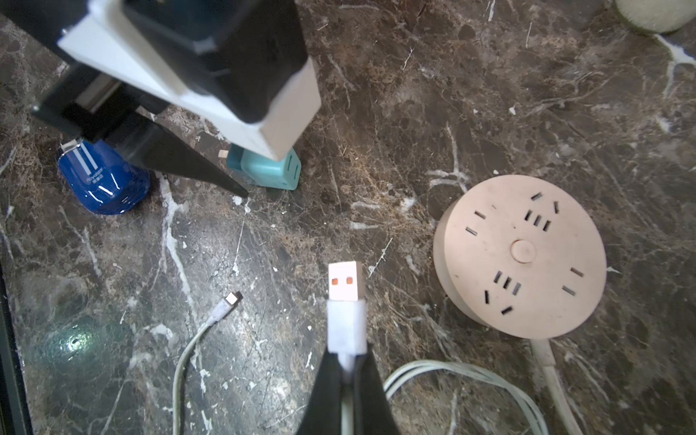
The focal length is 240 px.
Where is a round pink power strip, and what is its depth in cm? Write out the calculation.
Pixel: (520, 257)
Opposite edges: (494, 327), (548, 183)
Apparent size = √((548 - 494)² + (327 - 183)²) = 154 px
True size ≈ 9.9 cm
Depth = focal length × true size / apparent size = 240 × 9.9 / 154 = 15.4 cm
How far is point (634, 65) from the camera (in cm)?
21.2
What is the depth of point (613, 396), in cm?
16.3
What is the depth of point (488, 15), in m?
0.23
